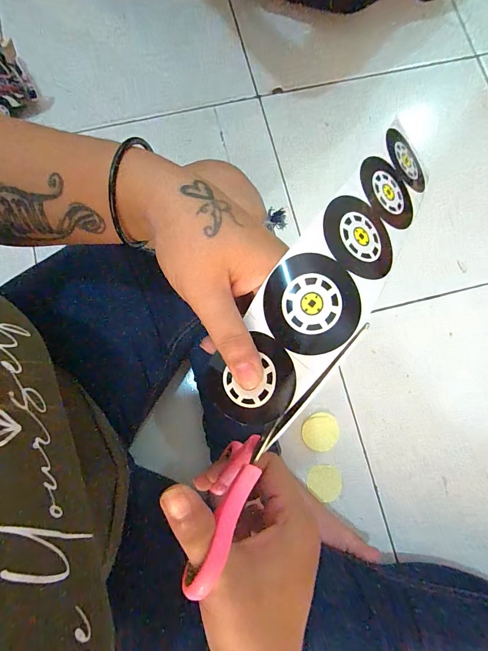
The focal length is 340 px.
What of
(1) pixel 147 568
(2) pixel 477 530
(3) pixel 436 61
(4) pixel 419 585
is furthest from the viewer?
(3) pixel 436 61

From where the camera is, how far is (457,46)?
23.94 inches

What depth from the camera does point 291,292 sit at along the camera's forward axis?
6.31 inches

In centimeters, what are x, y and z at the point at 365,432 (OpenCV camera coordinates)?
(17.1, 15.1, 47.5)

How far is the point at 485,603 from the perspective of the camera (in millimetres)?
378

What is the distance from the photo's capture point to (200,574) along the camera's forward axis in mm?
148

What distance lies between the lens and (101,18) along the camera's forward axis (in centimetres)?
66.7

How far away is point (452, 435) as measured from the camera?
48.1cm

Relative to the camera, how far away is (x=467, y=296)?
515 mm

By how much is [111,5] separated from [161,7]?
0.096 metres

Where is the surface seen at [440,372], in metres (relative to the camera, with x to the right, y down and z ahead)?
(0.289, 0.069, 0.495)

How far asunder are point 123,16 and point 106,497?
2.775 ft

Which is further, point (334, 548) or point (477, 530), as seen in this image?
point (477, 530)

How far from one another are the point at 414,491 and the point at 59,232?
51.8cm

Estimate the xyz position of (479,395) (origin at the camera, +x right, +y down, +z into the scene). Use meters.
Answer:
(0.342, 0.101, 0.489)

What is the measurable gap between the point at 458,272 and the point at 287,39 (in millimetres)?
540

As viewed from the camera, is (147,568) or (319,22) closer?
(147,568)

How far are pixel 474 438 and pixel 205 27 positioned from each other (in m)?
0.877

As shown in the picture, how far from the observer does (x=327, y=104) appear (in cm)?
58.8

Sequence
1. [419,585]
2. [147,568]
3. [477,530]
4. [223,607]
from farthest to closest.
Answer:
[477,530] > [419,585] > [147,568] > [223,607]

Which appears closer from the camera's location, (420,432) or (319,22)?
(420,432)

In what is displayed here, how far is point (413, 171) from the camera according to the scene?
9.25 inches

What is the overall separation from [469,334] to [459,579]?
0.317m
